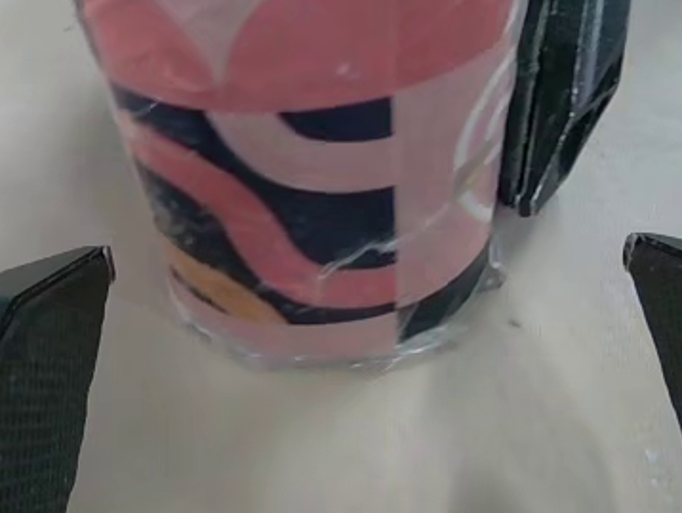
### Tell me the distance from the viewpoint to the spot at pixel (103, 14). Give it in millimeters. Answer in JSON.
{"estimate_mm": 84}

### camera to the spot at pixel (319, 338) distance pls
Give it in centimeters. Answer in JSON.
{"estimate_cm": 11.8}

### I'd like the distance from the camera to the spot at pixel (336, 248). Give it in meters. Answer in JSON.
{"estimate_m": 0.103}

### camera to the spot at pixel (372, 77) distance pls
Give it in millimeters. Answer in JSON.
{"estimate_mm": 84}

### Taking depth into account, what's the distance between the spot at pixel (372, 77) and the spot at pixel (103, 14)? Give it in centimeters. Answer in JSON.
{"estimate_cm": 3.2}

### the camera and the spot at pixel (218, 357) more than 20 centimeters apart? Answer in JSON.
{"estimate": false}

